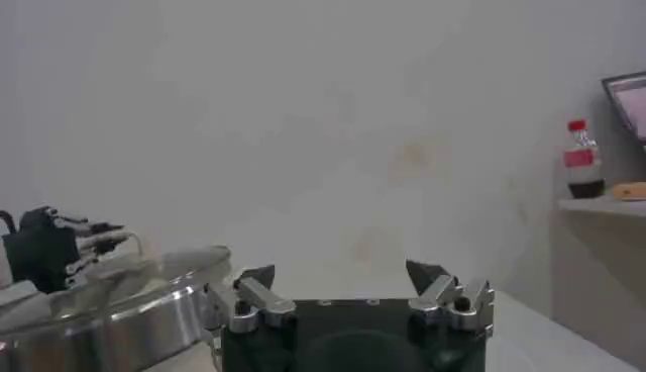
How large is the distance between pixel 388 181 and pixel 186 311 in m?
0.50

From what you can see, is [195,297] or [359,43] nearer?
[195,297]

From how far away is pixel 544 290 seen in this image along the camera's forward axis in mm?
769

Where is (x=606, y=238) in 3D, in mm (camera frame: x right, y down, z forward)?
(661, 111, 765)

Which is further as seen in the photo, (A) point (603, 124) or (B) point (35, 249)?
(A) point (603, 124)

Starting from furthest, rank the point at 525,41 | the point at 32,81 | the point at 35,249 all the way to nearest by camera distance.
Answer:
the point at 525,41, the point at 32,81, the point at 35,249

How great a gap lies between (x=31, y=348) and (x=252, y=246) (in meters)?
0.43

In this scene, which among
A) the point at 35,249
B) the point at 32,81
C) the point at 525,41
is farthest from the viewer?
the point at 525,41

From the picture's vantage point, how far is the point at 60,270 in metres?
0.34

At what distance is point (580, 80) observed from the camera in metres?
0.76

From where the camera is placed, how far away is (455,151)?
2.444ft

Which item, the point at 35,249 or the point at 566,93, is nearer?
the point at 35,249

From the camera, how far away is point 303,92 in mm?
706

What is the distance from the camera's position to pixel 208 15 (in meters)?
0.67

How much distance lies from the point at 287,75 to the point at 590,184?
688 mm

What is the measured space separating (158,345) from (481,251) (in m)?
0.68

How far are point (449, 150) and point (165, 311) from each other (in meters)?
0.64

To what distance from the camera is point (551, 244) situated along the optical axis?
2.515 ft

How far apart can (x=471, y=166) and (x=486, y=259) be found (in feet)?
0.71

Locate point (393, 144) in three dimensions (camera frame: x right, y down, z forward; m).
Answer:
(0.150, -0.103, 0.731)

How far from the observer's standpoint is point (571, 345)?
1.526 feet

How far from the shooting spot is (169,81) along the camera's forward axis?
66.6cm

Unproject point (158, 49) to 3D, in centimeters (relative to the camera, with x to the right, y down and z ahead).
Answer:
(-33.6, -28.6, 66.0)
